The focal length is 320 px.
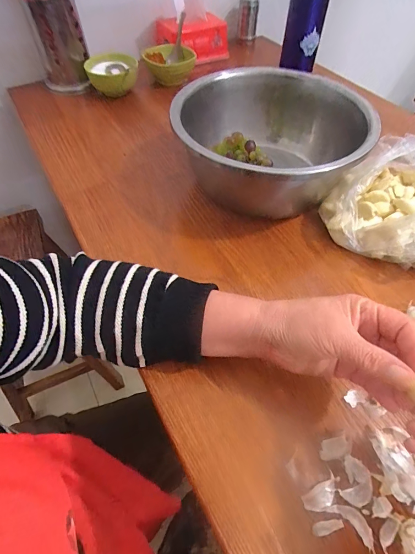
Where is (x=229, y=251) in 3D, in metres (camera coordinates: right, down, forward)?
(0.030, -0.034, 0.428)

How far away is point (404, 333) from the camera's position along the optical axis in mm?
247

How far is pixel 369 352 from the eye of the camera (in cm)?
24.1

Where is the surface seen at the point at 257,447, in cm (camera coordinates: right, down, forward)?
(4.6, 15.7, 29.5)

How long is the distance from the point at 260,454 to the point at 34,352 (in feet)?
0.721

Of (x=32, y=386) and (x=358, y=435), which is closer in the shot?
(x=358, y=435)

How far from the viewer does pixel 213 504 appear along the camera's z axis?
26.8 centimetres

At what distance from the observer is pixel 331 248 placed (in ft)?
1.418

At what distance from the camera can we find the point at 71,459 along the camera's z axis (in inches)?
16.93

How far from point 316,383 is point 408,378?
11.3 centimetres

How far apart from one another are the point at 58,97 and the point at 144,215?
0.438m

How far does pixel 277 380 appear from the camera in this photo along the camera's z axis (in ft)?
1.082

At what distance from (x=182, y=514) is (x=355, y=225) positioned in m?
0.622

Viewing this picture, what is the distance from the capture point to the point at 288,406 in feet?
1.041

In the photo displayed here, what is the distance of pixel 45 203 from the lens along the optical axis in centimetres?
89.3

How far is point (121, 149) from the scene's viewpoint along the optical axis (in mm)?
573

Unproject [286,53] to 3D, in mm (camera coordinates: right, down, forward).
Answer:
(140, -394, 568)

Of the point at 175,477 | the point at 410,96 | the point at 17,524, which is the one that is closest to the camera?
the point at 17,524

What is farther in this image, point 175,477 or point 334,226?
point 175,477

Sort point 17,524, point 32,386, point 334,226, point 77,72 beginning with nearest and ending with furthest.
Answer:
point 17,524 → point 334,226 → point 77,72 → point 32,386

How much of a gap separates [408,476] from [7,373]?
1.168 feet

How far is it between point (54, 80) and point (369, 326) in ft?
2.488

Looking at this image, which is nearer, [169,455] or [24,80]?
[169,455]
